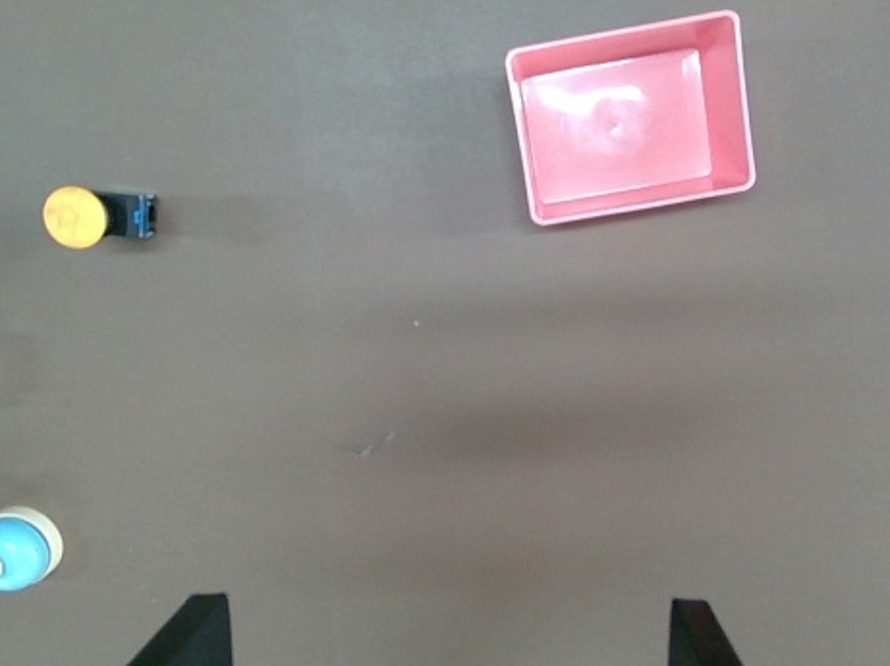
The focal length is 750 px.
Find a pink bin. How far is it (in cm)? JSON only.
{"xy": [632, 120], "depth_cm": 52.9}
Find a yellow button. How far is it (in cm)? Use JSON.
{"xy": [74, 213], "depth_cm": 46.6}
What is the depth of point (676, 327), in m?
0.564
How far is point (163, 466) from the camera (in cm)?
59.0
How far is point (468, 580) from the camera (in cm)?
61.2
